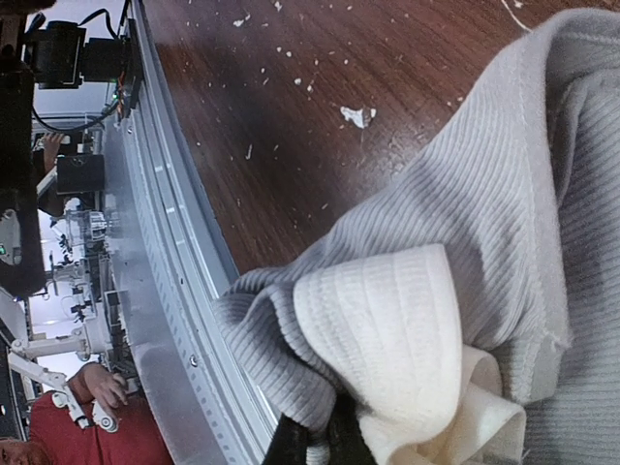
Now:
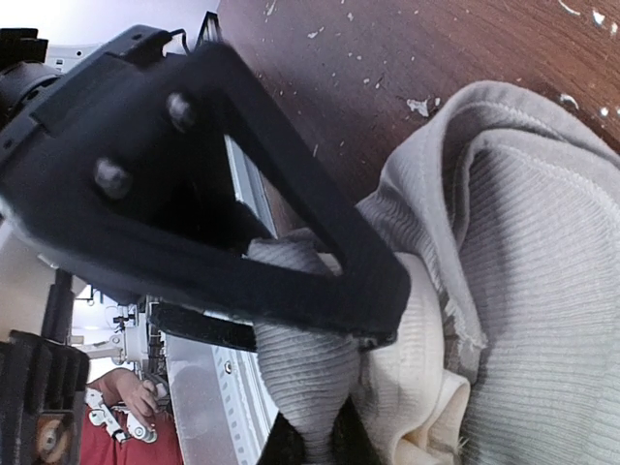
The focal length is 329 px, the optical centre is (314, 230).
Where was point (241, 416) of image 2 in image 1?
[215, 405]
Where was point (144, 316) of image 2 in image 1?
[102, 305]
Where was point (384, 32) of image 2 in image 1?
[314, 27]
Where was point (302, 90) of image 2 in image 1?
[231, 84]
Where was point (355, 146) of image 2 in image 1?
[289, 152]
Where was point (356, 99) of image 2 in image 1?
[288, 100]
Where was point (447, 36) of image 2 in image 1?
[383, 39]
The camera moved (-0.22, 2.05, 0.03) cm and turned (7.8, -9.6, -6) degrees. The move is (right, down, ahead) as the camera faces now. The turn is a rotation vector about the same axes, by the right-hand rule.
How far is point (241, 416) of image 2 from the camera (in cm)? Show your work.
Same point in image 1: (215, 405)
Lens distortion: too large to triangulate
Depth ≈ 21.1 cm
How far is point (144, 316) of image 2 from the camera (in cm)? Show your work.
Same point in image 1: (102, 305)
Lens distortion: too large to triangulate
Depth ≈ 86.6 cm
